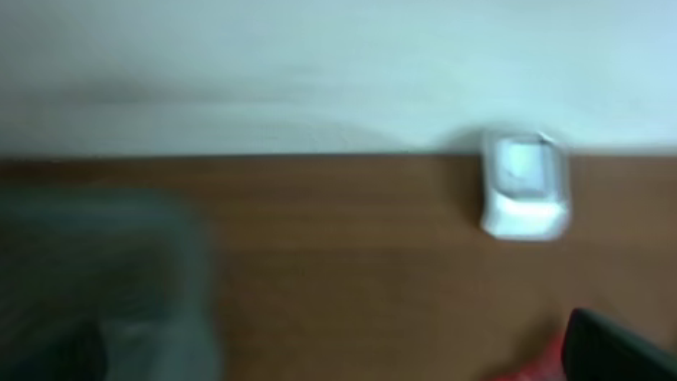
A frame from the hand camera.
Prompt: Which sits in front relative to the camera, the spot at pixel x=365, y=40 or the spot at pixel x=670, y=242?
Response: the spot at pixel x=365, y=40

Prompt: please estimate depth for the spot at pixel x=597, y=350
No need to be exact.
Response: Its depth is about 8 centimeters.

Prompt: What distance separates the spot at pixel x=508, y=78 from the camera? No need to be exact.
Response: Around 58 centimeters.

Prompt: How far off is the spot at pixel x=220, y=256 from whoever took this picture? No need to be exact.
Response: I'd estimate 63 centimeters.

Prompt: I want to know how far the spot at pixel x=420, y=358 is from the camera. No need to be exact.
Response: The spot at pixel x=420, y=358 sits about 56 centimeters away.

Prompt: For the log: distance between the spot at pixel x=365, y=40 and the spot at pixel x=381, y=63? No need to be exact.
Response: 4 centimeters

